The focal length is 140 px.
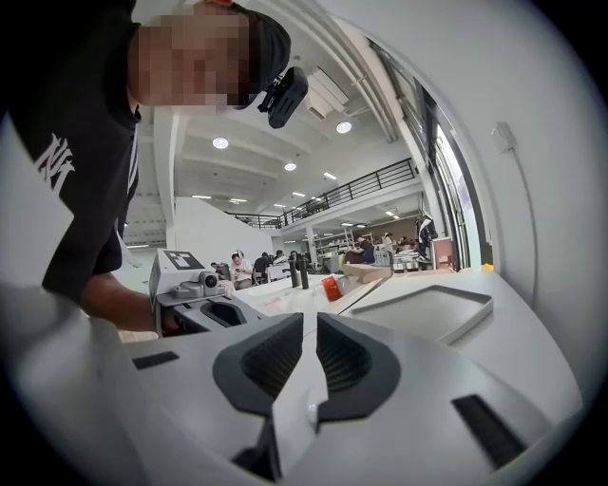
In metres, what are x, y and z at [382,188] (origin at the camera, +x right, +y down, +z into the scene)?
(2.614, -1.856, 4.457)

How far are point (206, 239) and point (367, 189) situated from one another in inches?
227.62

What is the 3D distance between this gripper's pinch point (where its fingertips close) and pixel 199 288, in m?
0.160

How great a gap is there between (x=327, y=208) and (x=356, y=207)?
1.405 meters

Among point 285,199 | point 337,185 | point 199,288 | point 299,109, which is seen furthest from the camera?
point 285,199

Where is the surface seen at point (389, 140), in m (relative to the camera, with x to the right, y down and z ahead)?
(3.079, -3.746, 4.215)

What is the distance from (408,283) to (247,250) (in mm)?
5170

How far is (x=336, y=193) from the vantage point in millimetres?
5666

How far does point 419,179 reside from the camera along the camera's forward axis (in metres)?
3.579

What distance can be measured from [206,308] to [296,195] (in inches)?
274.45

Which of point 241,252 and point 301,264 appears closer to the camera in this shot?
point 301,264

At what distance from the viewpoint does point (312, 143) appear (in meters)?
5.081

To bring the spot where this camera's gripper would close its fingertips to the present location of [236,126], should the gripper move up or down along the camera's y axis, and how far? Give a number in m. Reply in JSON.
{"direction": "up", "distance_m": 3.700}

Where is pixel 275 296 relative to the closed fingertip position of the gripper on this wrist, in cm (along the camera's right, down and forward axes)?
(-17.1, 25.4, 65.9)

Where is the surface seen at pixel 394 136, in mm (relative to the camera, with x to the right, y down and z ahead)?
(3156, -3803, 3969)

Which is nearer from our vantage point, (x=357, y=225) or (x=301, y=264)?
(x=301, y=264)

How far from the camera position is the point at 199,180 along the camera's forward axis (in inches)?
204.17

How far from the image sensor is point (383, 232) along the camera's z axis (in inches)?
249.96

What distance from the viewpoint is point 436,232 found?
2.594m

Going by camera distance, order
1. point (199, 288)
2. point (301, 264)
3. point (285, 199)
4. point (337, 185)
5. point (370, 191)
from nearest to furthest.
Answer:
1. point (199, 288)
2. point (301, 264)
3. point (370, 191)
4. point (337, 185)
5. point (285, 199)

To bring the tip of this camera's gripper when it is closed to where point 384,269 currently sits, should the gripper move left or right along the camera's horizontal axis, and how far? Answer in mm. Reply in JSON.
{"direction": "right", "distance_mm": 447}

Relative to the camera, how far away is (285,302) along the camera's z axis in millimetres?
683

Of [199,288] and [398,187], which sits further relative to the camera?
[398,187]

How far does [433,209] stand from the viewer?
275.5 centimetres

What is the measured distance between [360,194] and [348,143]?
2.163m

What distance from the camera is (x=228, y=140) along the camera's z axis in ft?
12.782

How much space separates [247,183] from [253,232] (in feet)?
9.010
